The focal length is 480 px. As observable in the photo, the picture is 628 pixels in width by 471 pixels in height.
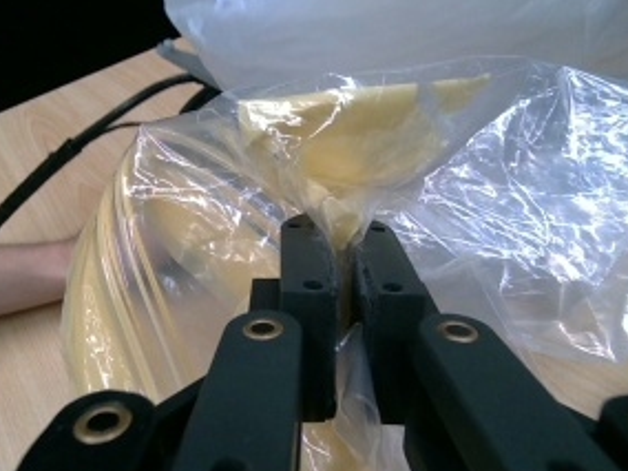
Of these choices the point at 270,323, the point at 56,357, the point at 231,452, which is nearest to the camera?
the point at 231,452

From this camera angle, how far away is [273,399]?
0.190 ft

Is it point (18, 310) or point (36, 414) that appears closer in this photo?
point (36, 414)

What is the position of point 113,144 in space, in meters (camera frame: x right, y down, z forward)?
(-0.205, -0.093, 0.483)

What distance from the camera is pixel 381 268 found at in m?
0.087

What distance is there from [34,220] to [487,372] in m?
0.446

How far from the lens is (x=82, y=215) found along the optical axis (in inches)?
16.43

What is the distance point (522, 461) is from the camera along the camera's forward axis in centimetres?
5.0

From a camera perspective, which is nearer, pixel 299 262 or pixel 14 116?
pixel 299 262

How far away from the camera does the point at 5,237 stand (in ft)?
1.327

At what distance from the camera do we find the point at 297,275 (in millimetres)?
85

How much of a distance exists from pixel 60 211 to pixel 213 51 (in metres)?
0.327

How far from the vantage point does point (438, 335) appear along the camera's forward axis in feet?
0.235

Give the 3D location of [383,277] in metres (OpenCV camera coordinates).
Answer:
(0.012, 0.007, 0.084)

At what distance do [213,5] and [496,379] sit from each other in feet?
0.475

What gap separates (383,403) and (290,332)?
2.4cm

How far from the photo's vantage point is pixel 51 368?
0.318 m

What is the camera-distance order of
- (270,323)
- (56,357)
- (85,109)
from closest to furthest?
(270,323), (56,357), (85,109)

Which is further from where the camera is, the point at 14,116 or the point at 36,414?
the point at 14,116

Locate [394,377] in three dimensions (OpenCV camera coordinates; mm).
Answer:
(14, 24, 81)

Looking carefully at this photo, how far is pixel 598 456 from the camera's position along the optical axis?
0.165 ft

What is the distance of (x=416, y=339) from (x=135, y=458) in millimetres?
42

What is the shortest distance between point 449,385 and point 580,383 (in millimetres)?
283
